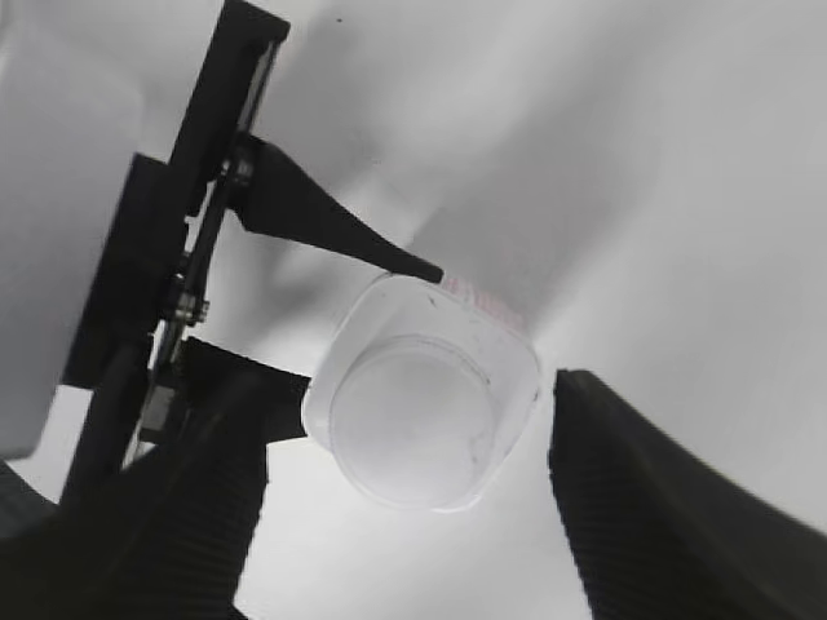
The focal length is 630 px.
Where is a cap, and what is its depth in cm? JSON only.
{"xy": [411, 419], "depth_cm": 14.9}
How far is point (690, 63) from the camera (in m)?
0.253
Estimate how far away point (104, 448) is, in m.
0.180
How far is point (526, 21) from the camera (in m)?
0.259
